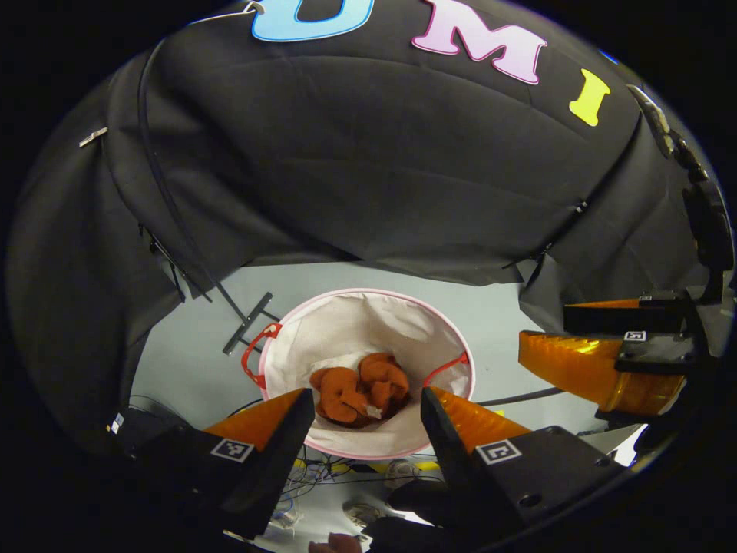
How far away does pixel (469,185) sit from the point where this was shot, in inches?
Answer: 26.0 in
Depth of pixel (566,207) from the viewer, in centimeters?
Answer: 72.0 cm
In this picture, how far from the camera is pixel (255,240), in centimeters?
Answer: 83.1 cm
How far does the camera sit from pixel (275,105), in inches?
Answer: 16.4 in
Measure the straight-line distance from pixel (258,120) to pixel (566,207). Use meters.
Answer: 1.116 m
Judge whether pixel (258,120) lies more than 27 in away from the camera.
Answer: no
